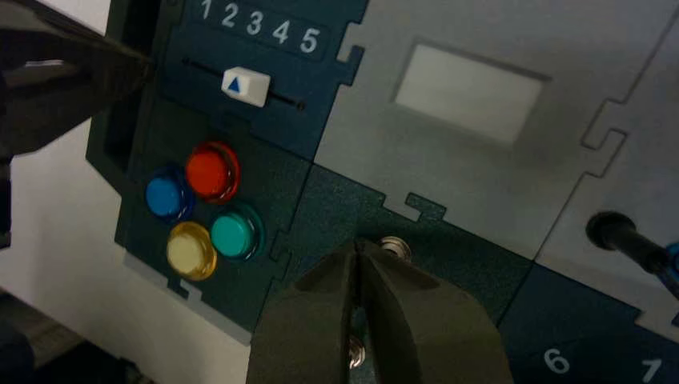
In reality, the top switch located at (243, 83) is 0.5 inches wide.
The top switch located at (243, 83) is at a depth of 5.8 inches.
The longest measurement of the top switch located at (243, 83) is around 0.8 inches.
